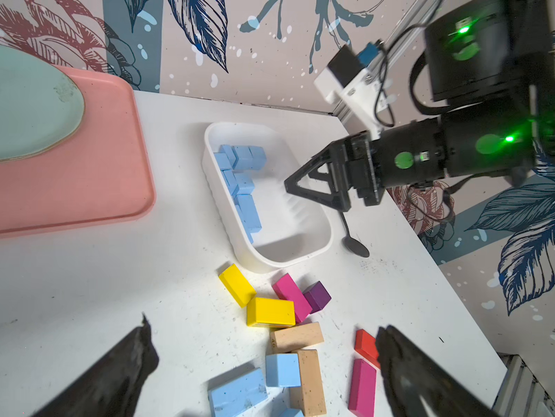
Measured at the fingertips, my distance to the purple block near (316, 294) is 26.7 centimetres.
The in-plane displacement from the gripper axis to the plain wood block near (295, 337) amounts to 4.3 centimetres right and 19.8 centimetres down.
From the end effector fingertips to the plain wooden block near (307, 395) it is 23.2 centimetres.
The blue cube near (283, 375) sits 21.4 centimetres from the gripper's fingertips.
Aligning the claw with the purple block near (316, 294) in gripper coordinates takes 7.8 centimetres right and 17.5 centimetres down.
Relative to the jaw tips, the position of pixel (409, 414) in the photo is lower.
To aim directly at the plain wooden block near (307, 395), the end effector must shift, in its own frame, down.
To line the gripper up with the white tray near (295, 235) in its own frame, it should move 5.9 centimetres right and 14.9 centimetres down.
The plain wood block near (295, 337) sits 24.5 centimetres from the gripper's fingertips.
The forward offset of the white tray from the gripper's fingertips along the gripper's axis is 28.8 centimetres.
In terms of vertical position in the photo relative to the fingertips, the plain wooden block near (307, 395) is further down.
